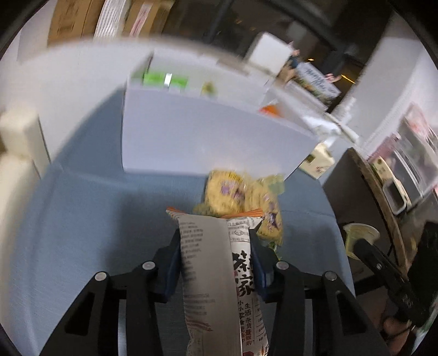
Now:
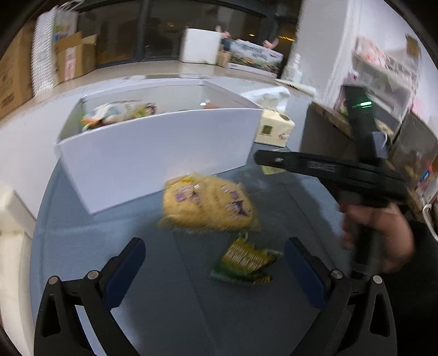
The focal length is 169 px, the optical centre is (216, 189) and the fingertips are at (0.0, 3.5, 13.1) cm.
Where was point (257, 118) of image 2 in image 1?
[312, 146]
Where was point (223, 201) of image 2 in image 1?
[263, 208]
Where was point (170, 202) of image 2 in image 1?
[214, 191]
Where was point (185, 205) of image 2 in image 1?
[227, 199]
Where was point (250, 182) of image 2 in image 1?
[281, 198]
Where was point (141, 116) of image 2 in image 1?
[209, 97]
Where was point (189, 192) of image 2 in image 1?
[234, 189]
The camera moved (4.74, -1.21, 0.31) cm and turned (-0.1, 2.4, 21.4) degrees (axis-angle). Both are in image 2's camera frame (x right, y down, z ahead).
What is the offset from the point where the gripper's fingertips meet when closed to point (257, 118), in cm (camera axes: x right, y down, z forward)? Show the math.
Match in image 1: (312, 146)
Lens distortion: too large to triangulate
Estimated depth ≈ 24.4 cm
Right of the camera ≈ 6.5 cm
Down from the camera ≈ -11.2 cm
Offset = (right, down, depth) − fingertips = (6.5, -11.2, 24.4) − (0.0, 3.5, 13.1) = (6.5, -14.7, 11.3) cm
Between the fingers? no
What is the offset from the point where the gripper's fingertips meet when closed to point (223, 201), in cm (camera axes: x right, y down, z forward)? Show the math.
Match in image 1: (263, 208)
Lens distortion: small
Without the rotation = (263, 208) rotated by (0.1, -2.4, -21.4) degrees = (259, 191)
Disparity in x = 259 − 223 = 36 px
Pixels from centre = 259 − 216 = 43 px
Depth = (focal length × move right − pixels from centre × move ahead) / disparity = (169 × 4.74 − 43 × 0.31) / 36 = (801.06 − 13.33) / 36 = 787.73 / 36 = 21.9 cm
Right of the camera = (x − centre x) × depth / focal length = (223 − 216) × 21.9 / 169 = 0.9 cm
Down from the camera = (y − centre y) × depth / focal length = (201 − 189) × 21.9 / 169 = 1.6 cm
Offset = (right, down, depth) − fingertips = (0.9, 1.6, 21.9) − (0.0, 3.5, 13.1) = (0.9, -1.9, 8.8) cm
Between the fingers? no
